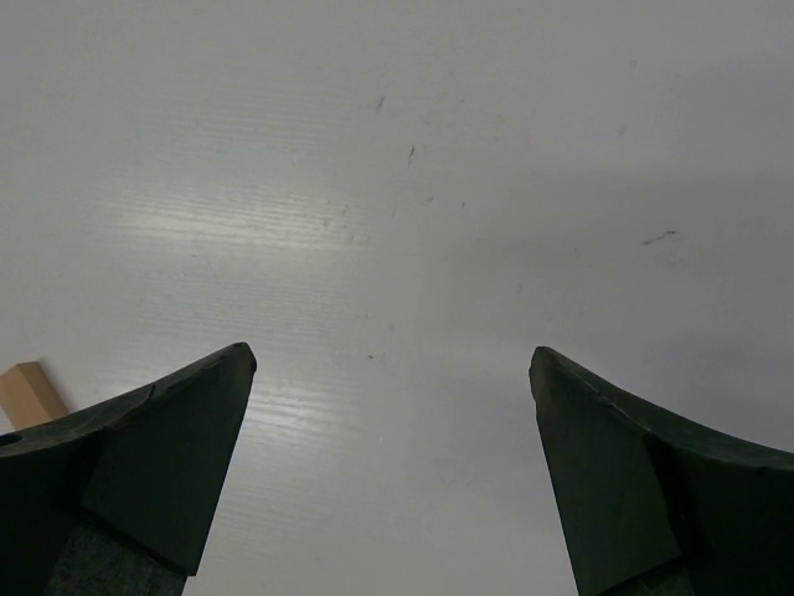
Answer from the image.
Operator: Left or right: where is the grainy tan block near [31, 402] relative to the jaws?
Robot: For the grainy tan block near [31, 402], it's left.
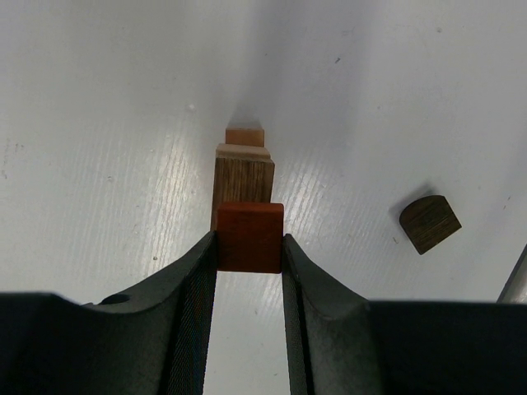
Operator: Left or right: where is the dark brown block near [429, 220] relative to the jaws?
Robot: For the dark brown block near [429, 220], it's right.
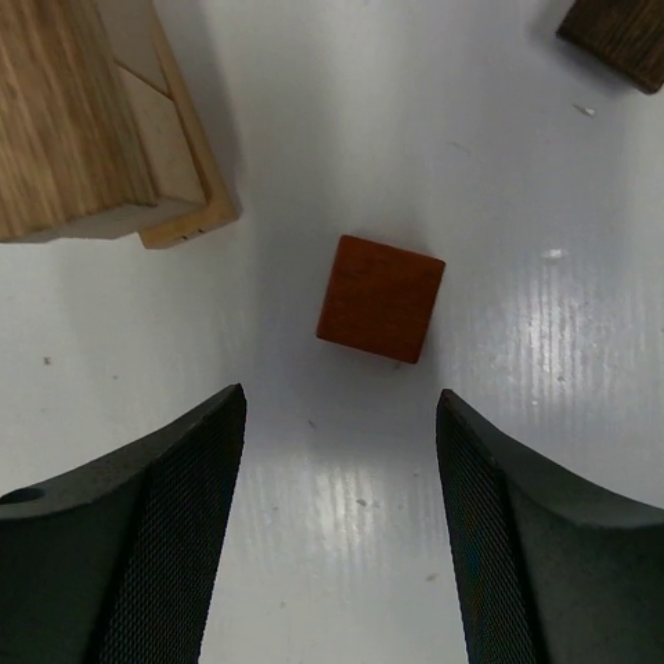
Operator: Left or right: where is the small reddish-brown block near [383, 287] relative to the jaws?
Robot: For the small reddish-brown block near [383, 287], it's right.
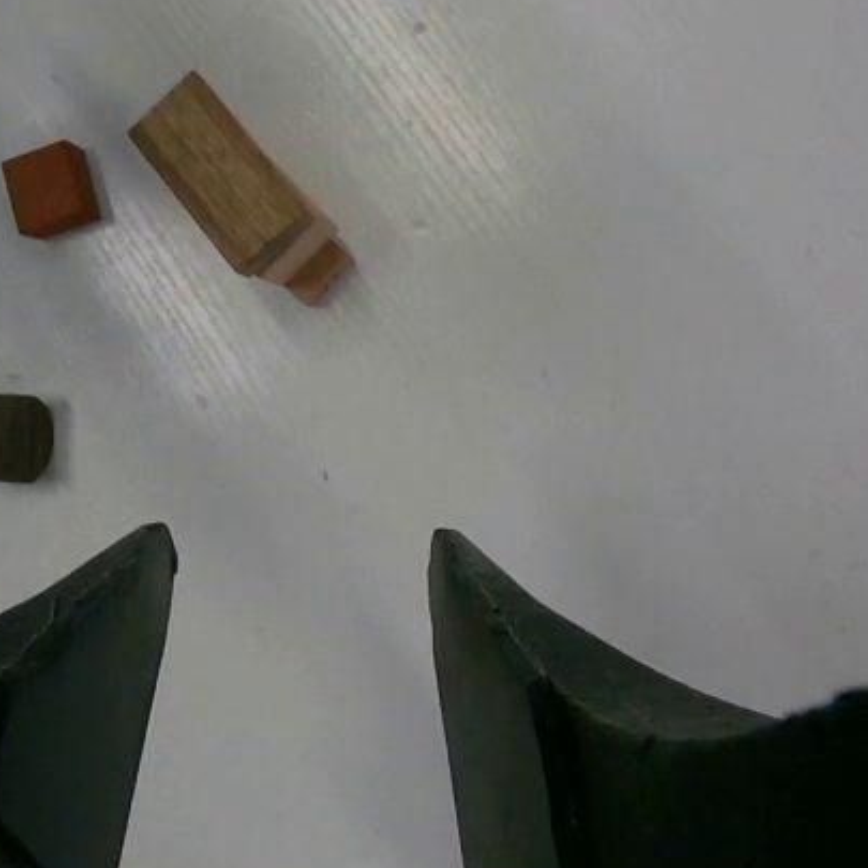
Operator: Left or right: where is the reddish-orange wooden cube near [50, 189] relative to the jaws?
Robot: For the reddish-orange wooden cube near [50, 189], it's left.
